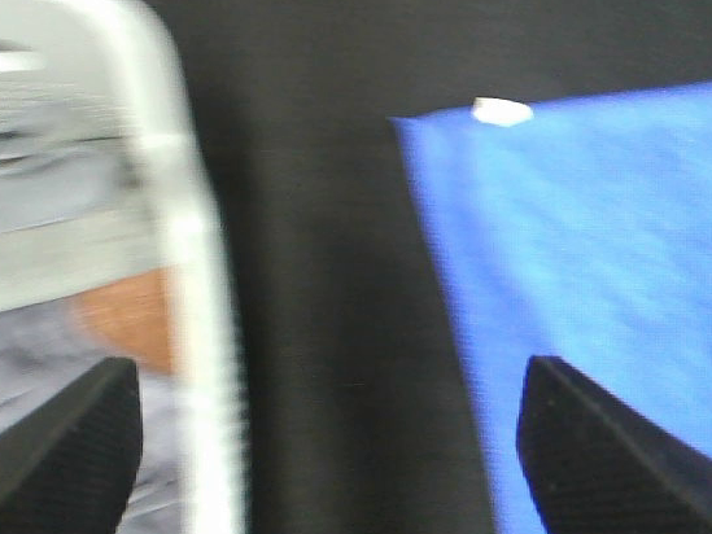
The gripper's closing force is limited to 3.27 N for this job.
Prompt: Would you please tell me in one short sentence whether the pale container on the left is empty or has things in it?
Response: The pale container has things in it, including some grey material.

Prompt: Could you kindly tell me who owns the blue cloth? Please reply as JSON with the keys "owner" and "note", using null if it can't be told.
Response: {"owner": null, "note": "The photo does not show who owns the blue cloth."}

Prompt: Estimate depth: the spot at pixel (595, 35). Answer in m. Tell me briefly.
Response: The spot at pixel (595, 35) appears at a camera distance of 0.460 m.

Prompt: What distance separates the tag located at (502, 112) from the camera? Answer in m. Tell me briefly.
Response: Relative to the camera, the tag located at (502, 112) sits at a depth of 0.443 m.

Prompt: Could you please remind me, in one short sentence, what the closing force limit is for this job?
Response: The closing force limit for this job is 3.27 N.

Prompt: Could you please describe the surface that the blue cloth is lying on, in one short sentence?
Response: The blue cloth is lying on a dark, nearly black surface.

